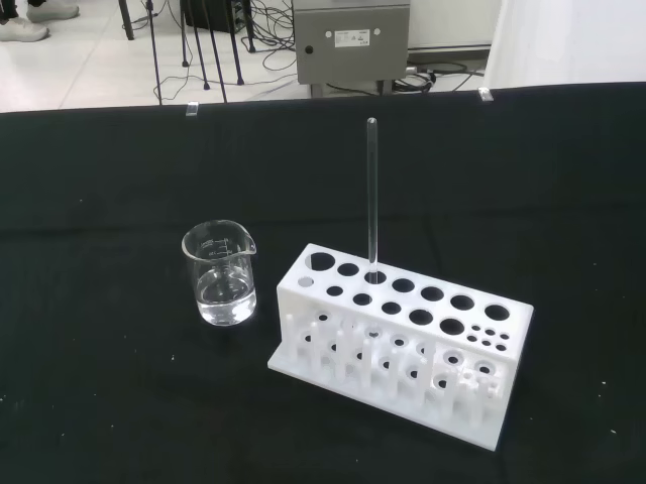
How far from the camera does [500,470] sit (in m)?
0.537

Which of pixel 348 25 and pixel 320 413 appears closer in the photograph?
pixel 320 413

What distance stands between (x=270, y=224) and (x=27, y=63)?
267.4 cm

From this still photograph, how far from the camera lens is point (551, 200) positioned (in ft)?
2.732

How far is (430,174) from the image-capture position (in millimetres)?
885

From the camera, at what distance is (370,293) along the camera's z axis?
1.896ft

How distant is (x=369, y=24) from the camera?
2.361m

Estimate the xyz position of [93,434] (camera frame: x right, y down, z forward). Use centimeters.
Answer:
(-21.4, 17.7, 57.3)

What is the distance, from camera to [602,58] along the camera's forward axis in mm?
1313

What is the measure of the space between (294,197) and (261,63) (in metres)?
2.221

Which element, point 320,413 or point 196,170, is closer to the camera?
point 320,413

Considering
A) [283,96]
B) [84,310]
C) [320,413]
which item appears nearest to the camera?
[320,413]

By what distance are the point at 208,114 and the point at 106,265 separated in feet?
1.251

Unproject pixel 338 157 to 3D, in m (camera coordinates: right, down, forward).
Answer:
(0.019, -0.129, 0.926)

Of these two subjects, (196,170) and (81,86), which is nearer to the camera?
(196,170)

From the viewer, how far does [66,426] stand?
1.905ft

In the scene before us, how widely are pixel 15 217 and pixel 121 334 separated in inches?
11.38

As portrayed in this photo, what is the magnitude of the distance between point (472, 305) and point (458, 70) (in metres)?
2.450

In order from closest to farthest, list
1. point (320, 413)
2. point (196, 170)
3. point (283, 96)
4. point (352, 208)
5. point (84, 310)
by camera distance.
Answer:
point (320, 413), point (84, 310), point (352, 208), point (196, 170), point (283, 96)

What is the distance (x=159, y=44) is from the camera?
120.79 inches

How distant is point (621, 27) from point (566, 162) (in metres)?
0.530

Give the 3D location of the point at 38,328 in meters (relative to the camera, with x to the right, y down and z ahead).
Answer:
(-0.312, 0.093, 0.677)

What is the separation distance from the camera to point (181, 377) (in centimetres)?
62.0
